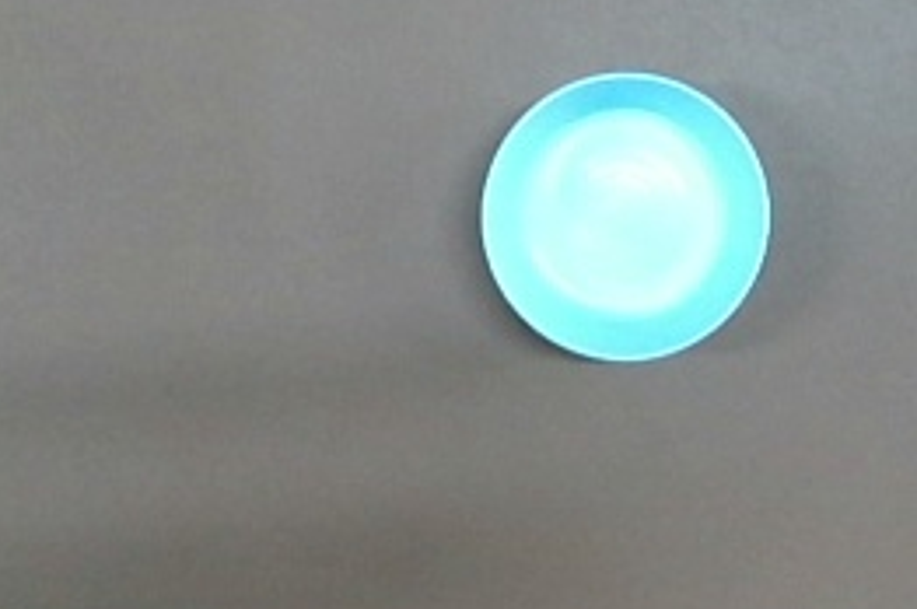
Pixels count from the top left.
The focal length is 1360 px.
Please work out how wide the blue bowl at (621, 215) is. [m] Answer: 0.122
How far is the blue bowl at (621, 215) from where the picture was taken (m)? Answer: 0.602
